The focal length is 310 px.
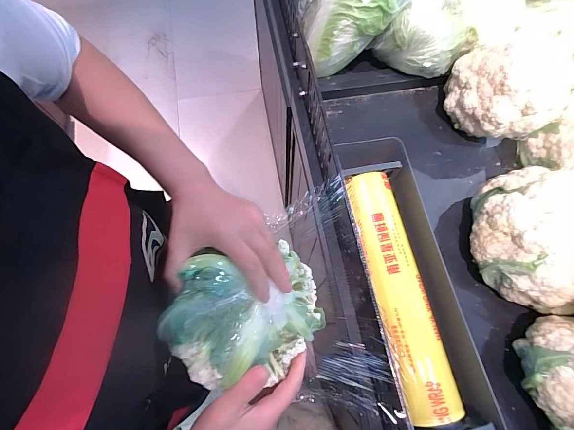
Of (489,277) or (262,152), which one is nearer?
(489,277)

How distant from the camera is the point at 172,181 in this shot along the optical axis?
0.335m

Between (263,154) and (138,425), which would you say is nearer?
(138,425)

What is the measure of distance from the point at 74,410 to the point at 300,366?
0.222 m

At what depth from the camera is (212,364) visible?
310 millimetres

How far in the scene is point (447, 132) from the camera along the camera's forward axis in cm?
66.8

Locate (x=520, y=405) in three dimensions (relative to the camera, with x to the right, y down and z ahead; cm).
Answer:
(37.8, 31.0, 50.2)

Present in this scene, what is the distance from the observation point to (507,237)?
0.487 metres

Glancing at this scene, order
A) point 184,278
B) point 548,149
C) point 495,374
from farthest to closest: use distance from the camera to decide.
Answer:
point 548,149
point 495,374
point 184,278

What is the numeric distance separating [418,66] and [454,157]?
20.1 centimetres

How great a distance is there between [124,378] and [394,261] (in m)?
0.405

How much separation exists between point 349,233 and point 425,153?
0.291m

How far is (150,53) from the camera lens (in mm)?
1837

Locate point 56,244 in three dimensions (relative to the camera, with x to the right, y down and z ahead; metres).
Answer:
(-0.142, 0.019, 0.191)

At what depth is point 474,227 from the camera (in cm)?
53.1

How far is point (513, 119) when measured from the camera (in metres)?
0.555

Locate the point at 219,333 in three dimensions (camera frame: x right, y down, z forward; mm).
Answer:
(-67, 118, 307)

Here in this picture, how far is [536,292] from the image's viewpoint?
46.3cm

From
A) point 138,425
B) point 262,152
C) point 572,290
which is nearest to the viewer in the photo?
point 138,425

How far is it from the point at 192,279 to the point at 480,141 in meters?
0.658

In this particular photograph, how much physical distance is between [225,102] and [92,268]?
160.7 centimetres

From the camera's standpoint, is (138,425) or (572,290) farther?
(572,290)

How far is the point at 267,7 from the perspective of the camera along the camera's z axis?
94.6 centimetres
